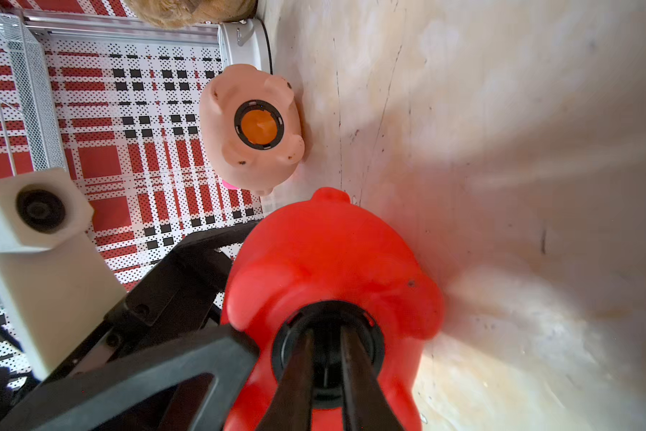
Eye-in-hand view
To be level with the pale pink piggy bank, the gripper must still advance 175 mm.
The up/down move of the end effector in its own frame that lines it up with the pale pink piggy bank is 63 mm up.
The side-to-side move that centers the gripper on the pale pink piggy bank is 72 mm to the left.
